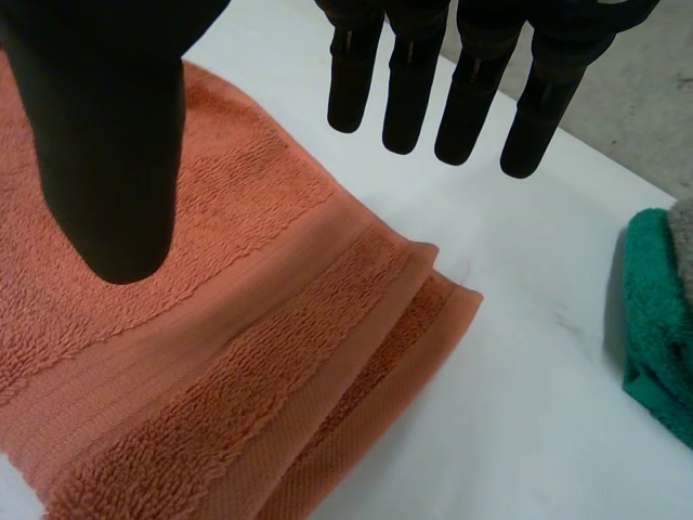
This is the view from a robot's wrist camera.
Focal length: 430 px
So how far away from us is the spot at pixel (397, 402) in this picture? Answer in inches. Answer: 7.6
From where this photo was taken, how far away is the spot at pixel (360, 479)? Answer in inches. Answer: 6.6
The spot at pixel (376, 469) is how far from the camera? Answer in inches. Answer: 6.8
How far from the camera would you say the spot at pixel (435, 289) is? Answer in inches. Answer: 9.6
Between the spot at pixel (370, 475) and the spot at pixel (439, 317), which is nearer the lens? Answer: spot at pixel (370, 475)
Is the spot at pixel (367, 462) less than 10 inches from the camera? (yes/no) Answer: Yes
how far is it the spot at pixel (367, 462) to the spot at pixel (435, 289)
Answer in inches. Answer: 4.1
